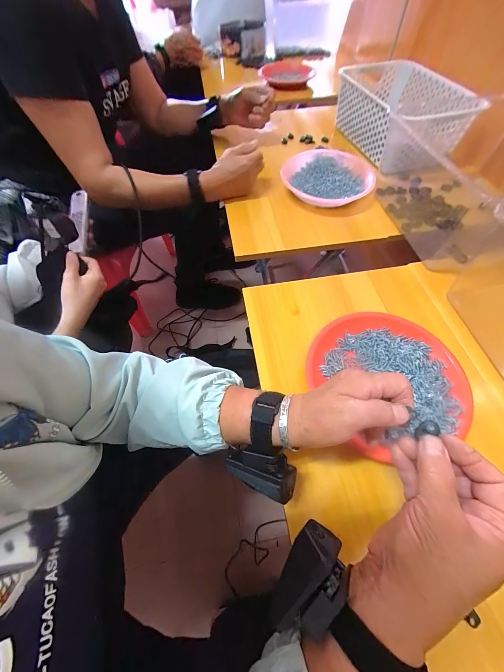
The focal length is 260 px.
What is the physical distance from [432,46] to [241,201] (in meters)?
0.761

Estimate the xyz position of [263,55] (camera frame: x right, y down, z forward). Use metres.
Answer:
(0.051, -1.195, 1.102)

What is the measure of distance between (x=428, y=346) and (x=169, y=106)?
859 millimetres

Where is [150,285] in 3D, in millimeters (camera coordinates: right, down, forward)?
(-396, -198, 1010)

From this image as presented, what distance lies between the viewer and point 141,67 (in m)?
0.581

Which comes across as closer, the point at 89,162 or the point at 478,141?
the point at 89,162

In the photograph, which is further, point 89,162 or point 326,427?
point 89,162

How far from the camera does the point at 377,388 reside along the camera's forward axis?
226mm

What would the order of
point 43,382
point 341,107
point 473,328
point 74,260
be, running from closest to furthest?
point 43,382 < point 473,328 < point 74,260 < point 341,107

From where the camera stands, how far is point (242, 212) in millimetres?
554

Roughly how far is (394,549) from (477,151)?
0.802 m

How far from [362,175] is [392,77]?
35.7 cm

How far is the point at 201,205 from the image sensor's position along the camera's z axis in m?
0.593

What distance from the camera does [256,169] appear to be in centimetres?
53.1

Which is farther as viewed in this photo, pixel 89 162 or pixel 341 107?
pixel 341 107

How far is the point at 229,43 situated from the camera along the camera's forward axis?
98.2 centimetres

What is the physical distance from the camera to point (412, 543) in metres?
0.167

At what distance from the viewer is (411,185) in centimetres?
56.1

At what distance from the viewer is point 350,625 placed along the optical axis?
0.166 metres

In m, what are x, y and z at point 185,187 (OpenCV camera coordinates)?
(-0.136, -0.305, 0.531)

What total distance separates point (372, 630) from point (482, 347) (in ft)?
1.278

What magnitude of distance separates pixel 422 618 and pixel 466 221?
0.612 metres

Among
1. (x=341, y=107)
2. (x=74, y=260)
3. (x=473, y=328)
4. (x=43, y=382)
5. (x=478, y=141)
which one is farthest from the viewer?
(x=341, y=107)
